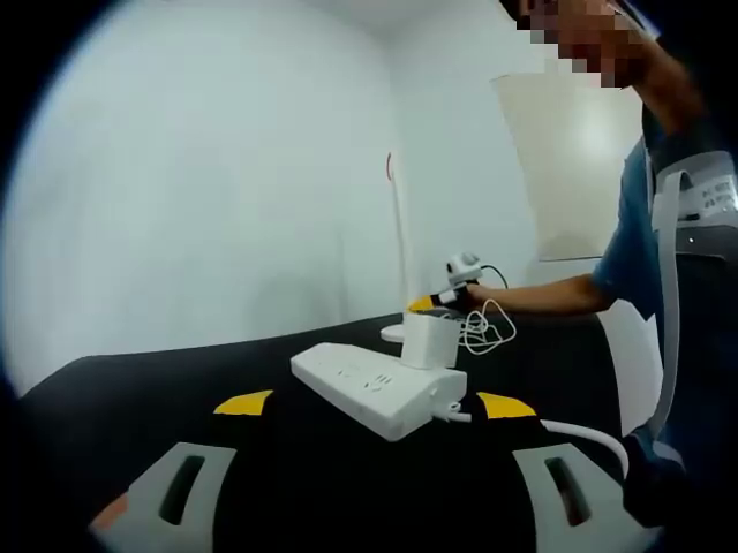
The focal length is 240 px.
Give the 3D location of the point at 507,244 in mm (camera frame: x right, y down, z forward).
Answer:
(451, -128, 732)

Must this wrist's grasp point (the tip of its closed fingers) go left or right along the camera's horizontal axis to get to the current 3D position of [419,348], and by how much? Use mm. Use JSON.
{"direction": "right", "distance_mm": 45}

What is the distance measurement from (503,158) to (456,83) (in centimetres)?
46.4

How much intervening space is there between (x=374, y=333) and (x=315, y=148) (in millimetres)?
637

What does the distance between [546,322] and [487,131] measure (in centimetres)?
71.8

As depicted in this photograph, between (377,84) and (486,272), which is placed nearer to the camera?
(486,272)

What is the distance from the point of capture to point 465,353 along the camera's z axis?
1.172 ft

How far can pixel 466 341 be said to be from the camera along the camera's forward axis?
402 millimetres

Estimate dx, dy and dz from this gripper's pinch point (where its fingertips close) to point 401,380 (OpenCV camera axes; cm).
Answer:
(2.6, 3.4, 7.3)

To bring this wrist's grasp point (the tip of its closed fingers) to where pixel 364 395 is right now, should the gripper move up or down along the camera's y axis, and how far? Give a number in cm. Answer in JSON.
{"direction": "down", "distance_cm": 4.4}

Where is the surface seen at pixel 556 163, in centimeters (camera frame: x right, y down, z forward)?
(59.8, -39.4, 56.2)

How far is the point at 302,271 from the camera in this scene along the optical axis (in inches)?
27.05

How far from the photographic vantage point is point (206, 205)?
493 mm

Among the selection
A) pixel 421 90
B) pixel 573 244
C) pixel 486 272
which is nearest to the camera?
pixel 573 244

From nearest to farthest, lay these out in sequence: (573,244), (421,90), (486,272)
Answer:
(573,244) → (486,272) → (421,90)

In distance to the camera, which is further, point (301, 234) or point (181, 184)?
point (301, 234)

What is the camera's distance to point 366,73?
92.8cm

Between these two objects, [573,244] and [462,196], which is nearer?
[573,244]

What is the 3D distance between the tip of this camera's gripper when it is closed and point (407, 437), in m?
0.083

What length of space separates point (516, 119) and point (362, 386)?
0.971m

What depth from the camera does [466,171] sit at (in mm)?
817

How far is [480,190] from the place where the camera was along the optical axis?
785 mm

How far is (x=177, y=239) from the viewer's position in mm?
439

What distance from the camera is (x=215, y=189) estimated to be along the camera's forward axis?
0.505 m

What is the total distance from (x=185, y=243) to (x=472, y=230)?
2.957 feet

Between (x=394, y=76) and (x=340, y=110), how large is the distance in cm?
56.6

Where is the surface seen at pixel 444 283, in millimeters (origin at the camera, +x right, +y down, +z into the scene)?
(272, 5, 925)
